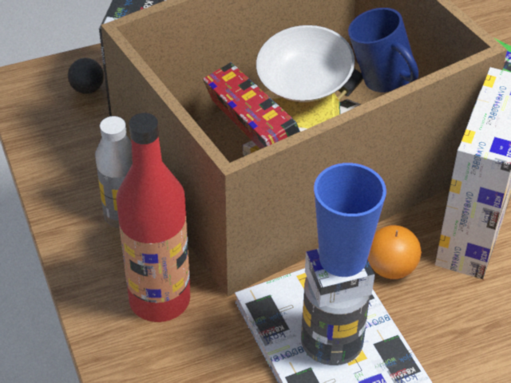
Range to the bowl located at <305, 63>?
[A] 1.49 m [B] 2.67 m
A
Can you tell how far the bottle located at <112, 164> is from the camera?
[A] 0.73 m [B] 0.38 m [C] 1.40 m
C
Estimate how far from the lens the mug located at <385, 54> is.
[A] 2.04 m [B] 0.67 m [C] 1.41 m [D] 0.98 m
C
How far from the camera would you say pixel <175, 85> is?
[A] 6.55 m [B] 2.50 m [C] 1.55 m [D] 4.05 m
C
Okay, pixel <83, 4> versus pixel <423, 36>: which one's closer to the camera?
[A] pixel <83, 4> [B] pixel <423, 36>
B
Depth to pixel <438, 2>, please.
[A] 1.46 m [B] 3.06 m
A
